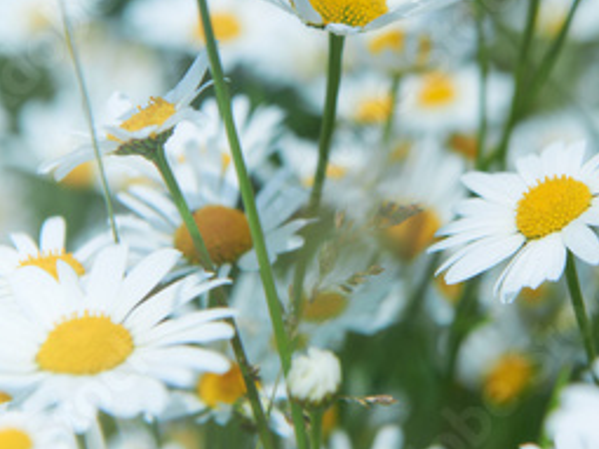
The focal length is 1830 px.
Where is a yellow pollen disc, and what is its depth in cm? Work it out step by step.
Position in the image: (85, 346)
Endpoints: (36, 353), (132, 337)
Apparent size = √((132 − 36)² + (353 − 337)²) = 97 px
True size ≈ 1.6 cm
Depth = focal length × true size ÷ apparent size = 1830 × 1.6 ÷ 97 = 30.2 cm
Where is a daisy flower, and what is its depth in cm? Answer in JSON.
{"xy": [85, 337], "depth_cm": 30.0}
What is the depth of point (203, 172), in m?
0.370
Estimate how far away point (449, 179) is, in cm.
43.1
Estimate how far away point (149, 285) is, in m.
0.311
